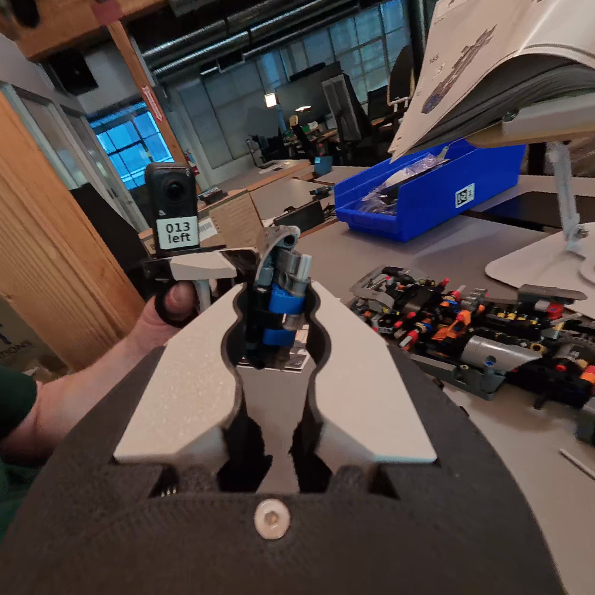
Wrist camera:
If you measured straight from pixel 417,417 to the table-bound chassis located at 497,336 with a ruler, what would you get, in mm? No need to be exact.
The distance of pixel 417,417 from the table-bound chassis located at 497,336 is about 246 millimeters.
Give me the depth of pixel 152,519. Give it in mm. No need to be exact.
The distance between the lens and pixel 152,519 is 46 millimeters.
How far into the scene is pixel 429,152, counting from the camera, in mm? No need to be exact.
The estimated depth of pixel 429,152 from the camera is 736 millimeters.
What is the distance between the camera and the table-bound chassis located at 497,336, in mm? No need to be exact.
The range from the camera to the table-bound chassis located at 497,336 is 272 millimeters.
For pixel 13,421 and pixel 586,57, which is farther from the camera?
Ranking pixel 13,421 and pixel 586,57 by depth, the farther comes out as pixel 13,421.
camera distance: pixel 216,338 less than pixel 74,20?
yes
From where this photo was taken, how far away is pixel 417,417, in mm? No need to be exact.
Pixel 417,417 sits 72 millimeters from the camera.
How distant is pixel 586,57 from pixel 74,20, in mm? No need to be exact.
The distance of pixel 74,20 from pixel 586,57 is about 5774 millimeters.
